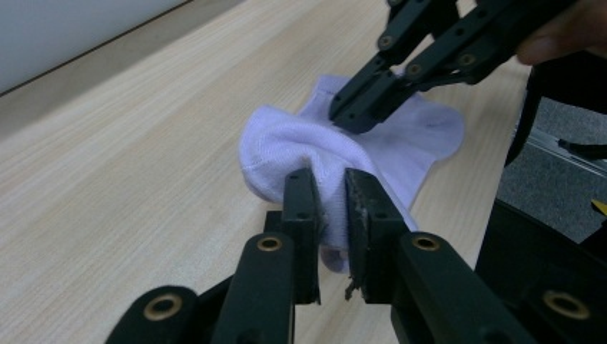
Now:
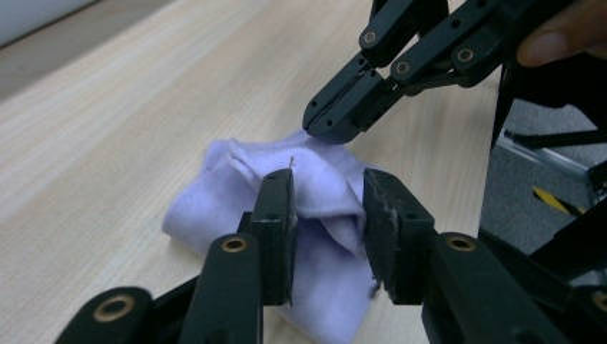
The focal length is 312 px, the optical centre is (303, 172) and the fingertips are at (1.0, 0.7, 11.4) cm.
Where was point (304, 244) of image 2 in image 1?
[369, 138]
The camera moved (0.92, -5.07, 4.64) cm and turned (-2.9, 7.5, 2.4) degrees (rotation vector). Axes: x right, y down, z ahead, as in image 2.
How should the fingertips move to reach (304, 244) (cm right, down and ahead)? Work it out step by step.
In image 1: (369, 138)
Lens distortion: small
Corrected for the turn = (369, 138) rotated by (2.9, -7.5, -2.4) degrees = (326, 121)
Parallax in y = 121 − 244 = -123 px
Pixels from centre = 121 − 172 = -51 px
Depth = (focal length × move down − pixels from centre × move ahead) / parallax = (312 × (-5.07) − (-51) × 4.64) / (-123) = (-1581.84 − (-236.64)) / (-123) = -1345.2 / (-123) = 10.9 cm
Right of the camera = (x − centre x) × depth / focal length = (304 − 303) × 10.9 / 312 = 0.0 cm
Down from the camera = (y − centre y) × depth / focal length = (244 − 172) × 10.9 / 312 = 2.5 cm
Offset = (right, down, depth) − fingertips = (0.0, 2.5, 10.9) − (1.0, 0.7, 11.4) = (-1.0, 1.8, -0.5) cm
Between the fingers? maybe
